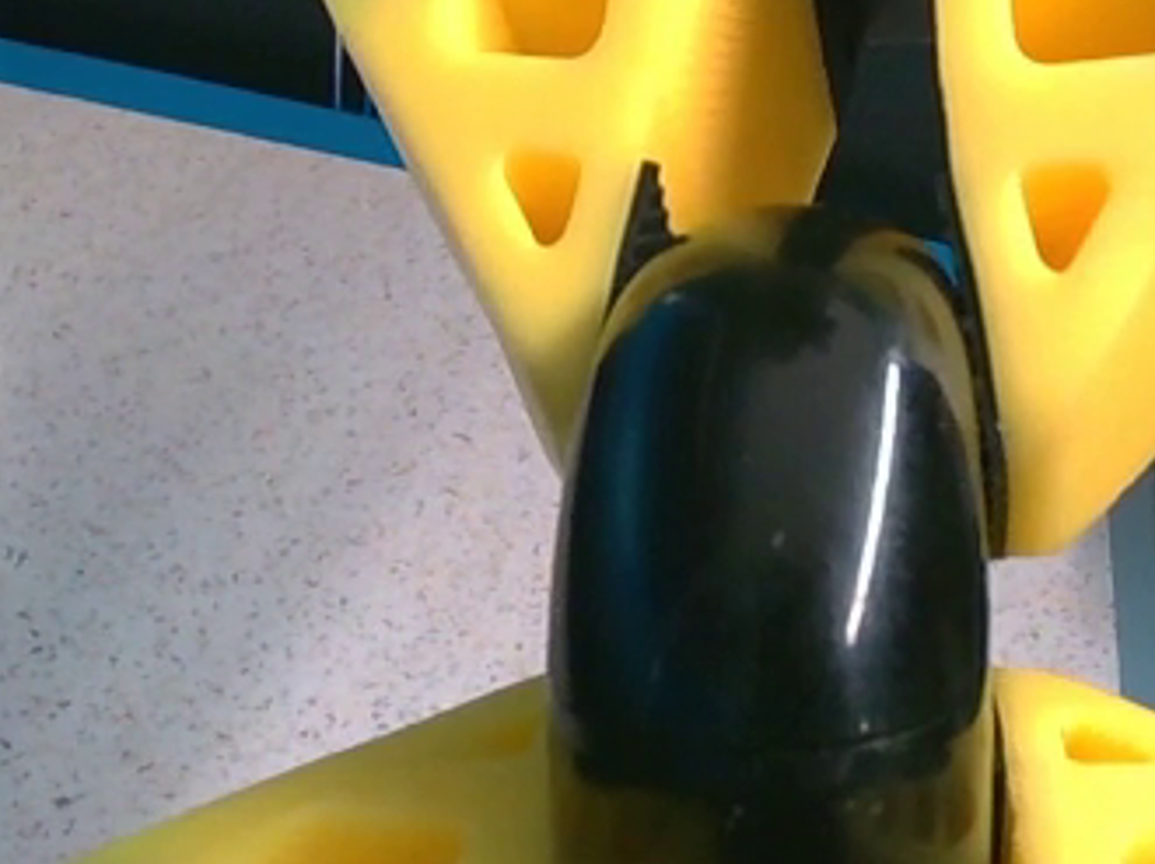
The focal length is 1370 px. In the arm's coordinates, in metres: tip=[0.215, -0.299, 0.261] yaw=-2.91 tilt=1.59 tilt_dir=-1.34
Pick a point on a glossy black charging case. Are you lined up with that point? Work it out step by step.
Glossy black charging case: pixel (778, 599)
Where the gripper would land if lowered straight down: (802, 746)
Error right in the image ≈ -0.006 m
Error up in the image ≈ -0.024 m (measured parallel to the ground, though from here the point appears above the landing spot)
Image right, in the arm's axes = (cos(yaw), sin(yaw)) = (cos(-2.91), sin(-2.91)) = (-0.973, -0.230)
Image up, in the arm's axes = (-sin(yaw), cos(yaw)) = (0.230, -0.973)
Move = error right × image right + error up × image up = -0.006 × (-0.973, -0.230) + (-0.024) × (0.230, -0.973) = (0.000, 0.025) m
New position = tip + move = (0.215, -0.299) + (0.000, 0.025) = (0.215, -0.274) m
Length of the move = √(0.000² + 0.025²) = 0.025 m
Lined up (within 0.02 m)? 0.025 ≥ 0.02, so no
